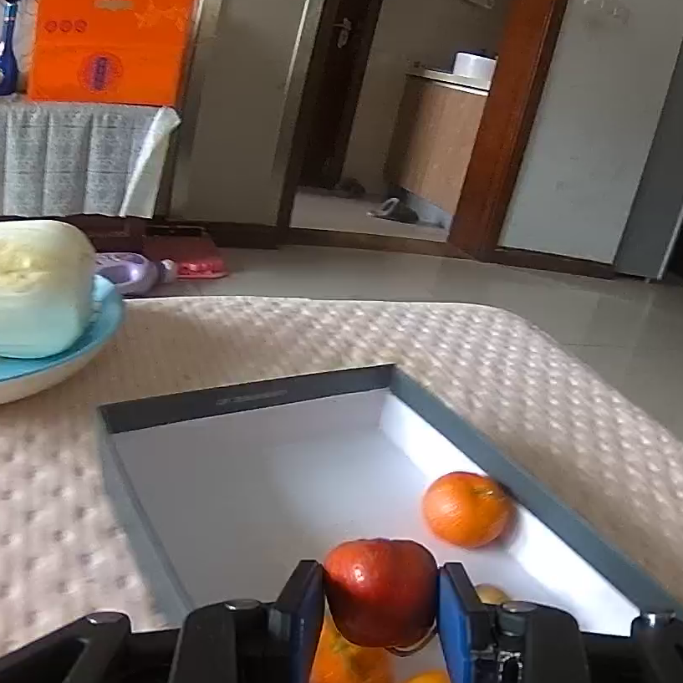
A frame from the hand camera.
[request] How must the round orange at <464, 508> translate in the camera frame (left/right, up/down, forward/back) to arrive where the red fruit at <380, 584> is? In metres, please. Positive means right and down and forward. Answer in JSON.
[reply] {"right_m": -0.038, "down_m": 0.000, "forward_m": -0.141}
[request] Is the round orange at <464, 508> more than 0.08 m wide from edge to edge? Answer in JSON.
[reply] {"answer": false}
